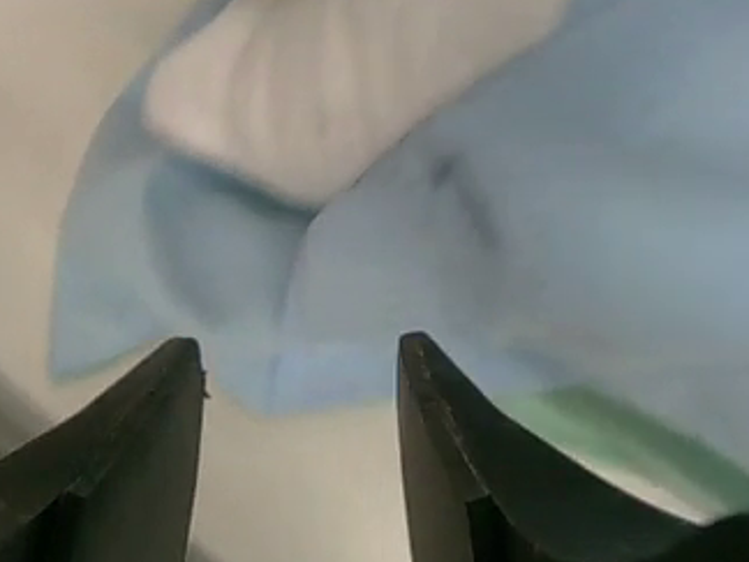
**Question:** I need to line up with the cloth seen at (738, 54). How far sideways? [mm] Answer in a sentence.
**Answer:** Measured left/right from the fingertips, the cloth seen at (738, 54) sits 80 mm to the right.

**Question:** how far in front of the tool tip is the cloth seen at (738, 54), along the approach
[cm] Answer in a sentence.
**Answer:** Looking down the gripper's axis, the fingertips are behind the cloth seen at (738, 54) by 5.1 cm.

